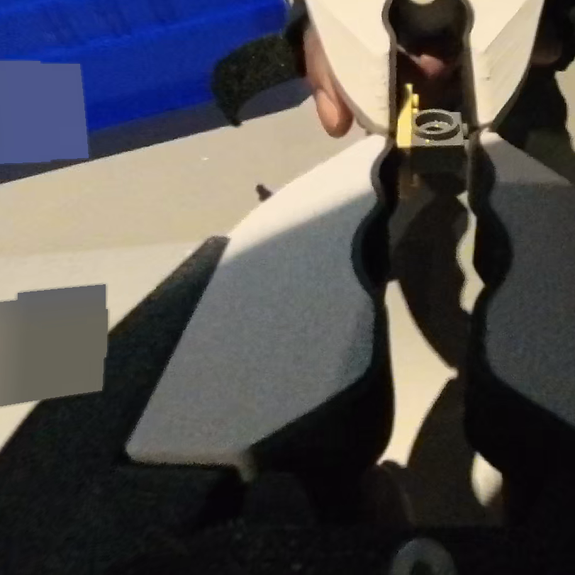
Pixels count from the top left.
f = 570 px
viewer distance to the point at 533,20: 5.3 inches
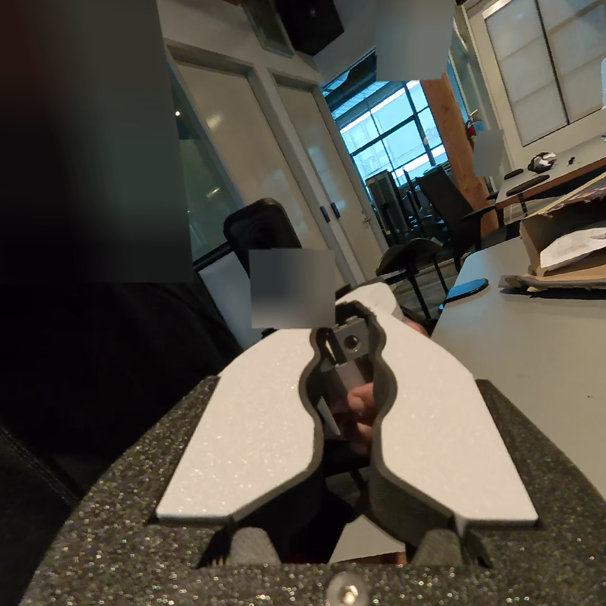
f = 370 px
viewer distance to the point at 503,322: 16.0 inches
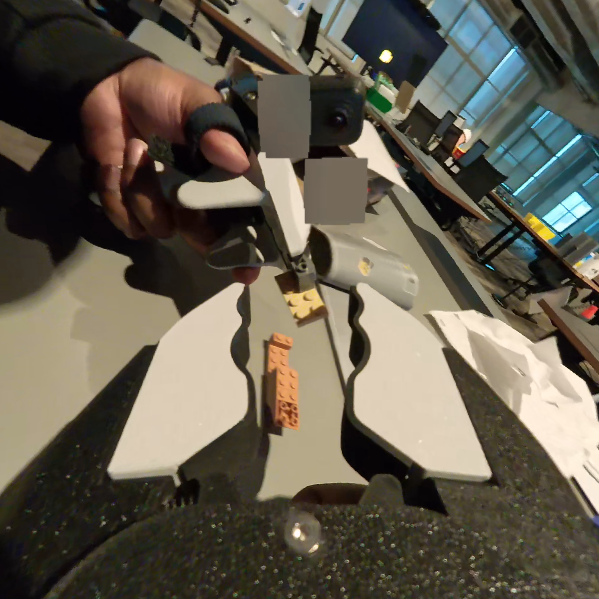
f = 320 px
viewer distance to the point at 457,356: 3.5 inches
